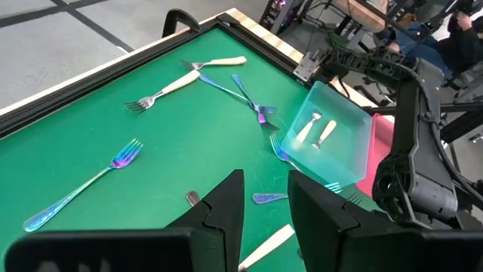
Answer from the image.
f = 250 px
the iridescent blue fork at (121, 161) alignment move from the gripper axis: 21 centimeters left, then 11 centimeters down
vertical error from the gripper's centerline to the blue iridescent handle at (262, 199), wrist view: 20 centimeters down
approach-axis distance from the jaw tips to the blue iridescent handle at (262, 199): 29 centimeters
